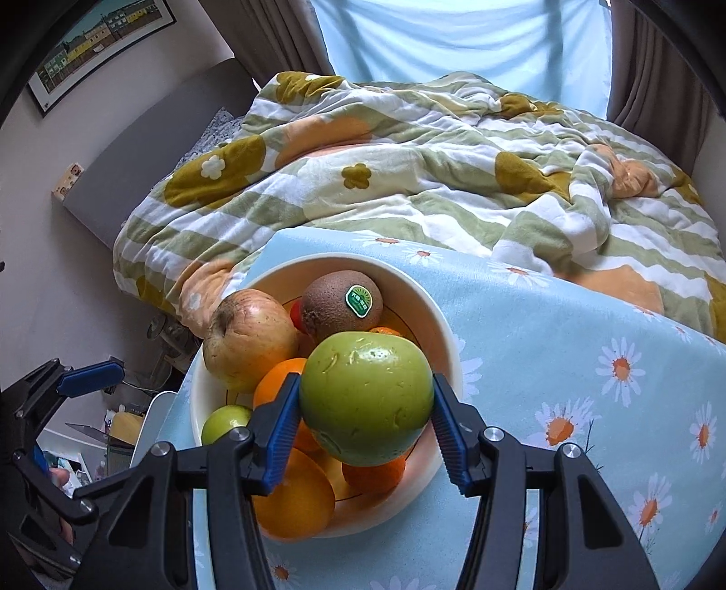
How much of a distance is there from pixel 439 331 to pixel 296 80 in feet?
3.270

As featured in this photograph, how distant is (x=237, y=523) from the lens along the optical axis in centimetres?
4.5

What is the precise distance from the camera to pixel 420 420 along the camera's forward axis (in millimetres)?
96

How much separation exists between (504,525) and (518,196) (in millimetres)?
570

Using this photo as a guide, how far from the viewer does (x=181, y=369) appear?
1.052 metres

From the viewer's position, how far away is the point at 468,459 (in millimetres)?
70

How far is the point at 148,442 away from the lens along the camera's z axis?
0.183m

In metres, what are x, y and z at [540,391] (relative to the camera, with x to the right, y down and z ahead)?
(0.122, 0.057, 0.159)

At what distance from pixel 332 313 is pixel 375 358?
0.072 m

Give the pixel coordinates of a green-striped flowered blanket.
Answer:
(408, 172)

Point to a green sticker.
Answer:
(358, 299)

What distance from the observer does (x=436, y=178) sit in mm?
529

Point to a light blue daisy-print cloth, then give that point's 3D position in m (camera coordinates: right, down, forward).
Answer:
(566, 344), at (0.151, 0.026, 0.166)

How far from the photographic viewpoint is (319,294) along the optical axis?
16.8 centimetres

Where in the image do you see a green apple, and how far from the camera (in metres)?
(366, 400), 0.089 metres

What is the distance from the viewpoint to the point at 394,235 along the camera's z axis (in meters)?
0.419

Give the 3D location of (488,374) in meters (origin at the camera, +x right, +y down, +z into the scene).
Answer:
(0.086, 0.044, 0.176)

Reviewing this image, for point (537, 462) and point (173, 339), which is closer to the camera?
point (537, 462)

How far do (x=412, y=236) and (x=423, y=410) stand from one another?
0.366m

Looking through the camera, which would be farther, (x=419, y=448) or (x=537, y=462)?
(x=419, y=448)

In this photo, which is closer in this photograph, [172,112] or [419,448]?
[419,448]
